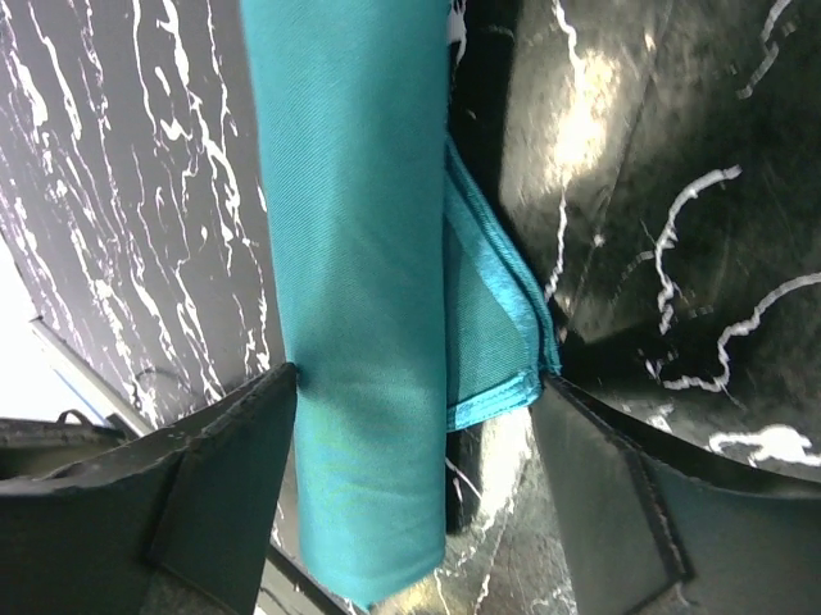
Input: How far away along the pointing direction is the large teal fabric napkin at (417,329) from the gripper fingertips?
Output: Approx. 8 millimetres.
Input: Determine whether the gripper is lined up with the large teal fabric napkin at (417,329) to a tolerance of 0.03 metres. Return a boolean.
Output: True
